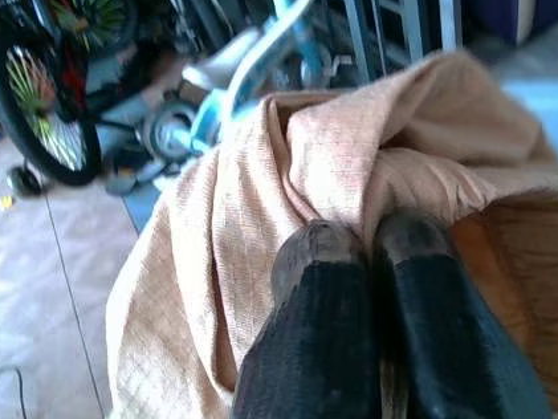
<question>Is the spot at pixel (27, 68) more in the foreground than the tan garment at pixel (316, 167)? Format: JSON</question>
<answer>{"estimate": false}</answer>
<question>Is the spot at pixel (337, 125) more in the foreground than the spot at pixel (81, 333)? Format: JSON</question>
<answer>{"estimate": true}</answer>
<question>Is the spot at pixel (554, 214) more in the foreground than the spot at pixel (7, 125)? Format: JSON</question>
<answer>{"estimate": true}</answer>
<question>Is the spot at pixel (191, 3) more in the foreground than the spot at pixel (253, 194)? Format: JSON</question>
<answer>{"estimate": false}</answer>
<question>Could you tell me how far apart the tan garment at pixel (316, 167) and the spot at pixel (191, 3) really are (cm)? Format: JSON</question>
<answer>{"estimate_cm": 134.7}</answer>
